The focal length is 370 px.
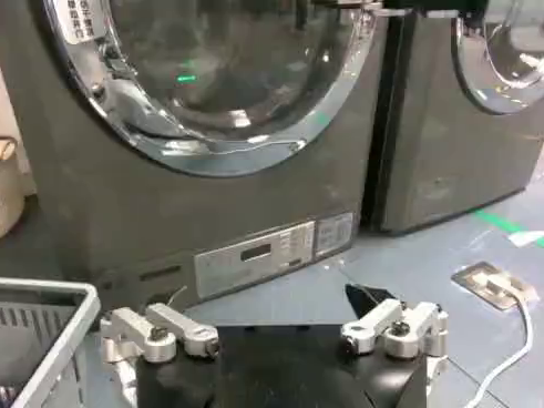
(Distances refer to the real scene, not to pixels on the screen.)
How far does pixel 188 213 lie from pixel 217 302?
0.221 meters

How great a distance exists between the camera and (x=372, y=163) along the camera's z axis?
95.6 centimetres

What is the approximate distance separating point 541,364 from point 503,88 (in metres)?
0.637

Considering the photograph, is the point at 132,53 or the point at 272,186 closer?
the point at 132,53

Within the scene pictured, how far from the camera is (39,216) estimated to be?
110.2 cm

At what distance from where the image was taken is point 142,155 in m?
0.585

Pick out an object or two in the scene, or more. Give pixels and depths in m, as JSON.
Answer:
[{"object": "door", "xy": [222, 68], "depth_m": 0.636}]

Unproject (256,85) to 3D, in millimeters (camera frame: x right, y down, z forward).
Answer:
(-29, -215, 670)

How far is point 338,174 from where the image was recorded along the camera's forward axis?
838 mm

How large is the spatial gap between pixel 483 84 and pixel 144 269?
0.874 meters

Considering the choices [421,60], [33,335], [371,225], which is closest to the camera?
[33,335]

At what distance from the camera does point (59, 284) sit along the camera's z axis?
0.459 metres

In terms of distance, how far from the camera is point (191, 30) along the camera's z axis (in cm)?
58.8

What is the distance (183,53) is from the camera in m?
0.593

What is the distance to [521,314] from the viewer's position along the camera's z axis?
0.749 meters

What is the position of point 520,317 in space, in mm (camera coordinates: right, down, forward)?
(490, 225, 739)

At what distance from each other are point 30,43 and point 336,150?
0.577 meters
